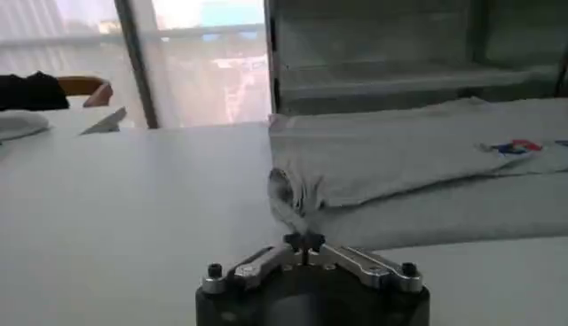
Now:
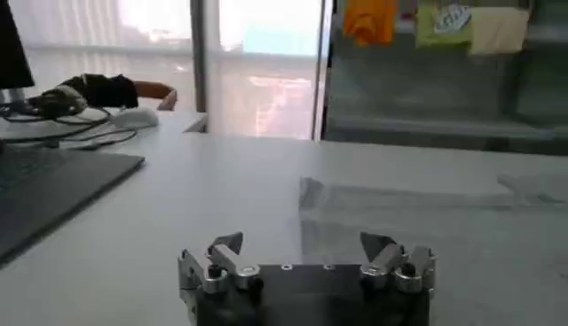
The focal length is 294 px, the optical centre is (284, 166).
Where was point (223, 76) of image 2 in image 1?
[167, 61]
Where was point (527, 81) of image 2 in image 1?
[495, 22]
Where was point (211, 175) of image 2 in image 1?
[87, 197]
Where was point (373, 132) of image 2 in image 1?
[338, 100]
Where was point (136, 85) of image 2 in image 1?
[60, 82]
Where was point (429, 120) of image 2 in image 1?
[396, 78]
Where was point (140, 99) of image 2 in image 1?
[69, 97]
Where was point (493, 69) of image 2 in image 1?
[458, 13]
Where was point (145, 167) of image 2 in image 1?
out of view
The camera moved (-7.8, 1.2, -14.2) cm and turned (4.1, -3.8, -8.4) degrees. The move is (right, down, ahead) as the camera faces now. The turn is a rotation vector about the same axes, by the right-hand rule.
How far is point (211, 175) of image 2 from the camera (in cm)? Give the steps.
In image 1: (87, 197)
Lens distortion: small
Corrected for the turn = (87, 197) rotated by (-4.1, 3.8, 8.4) degrees = (109, 190)
Shift in x = 109 - 211 = -102 px
Pixels from centre = 109 - 284 = -175 px
Depth = (focal length × move right - pixels from centre × move ahead) / shift = (294 × (-7.8) - (-175) × (-14.2)) / (-102) = (-2293.2 - 2485) / (-102) = -4778.2 / (-102) = 46.8 cm
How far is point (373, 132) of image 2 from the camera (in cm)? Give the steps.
In image 1: (338, 100)
Lens distortion: small
Corrected for the turn = (338, 100) rotated by (-4.1, 3.8, 8.4) degrees = (365, 131)
Shift in x = 365 - 373 = -8 px, too small to triangulate
Depth by eye ≈ 151.1 cm
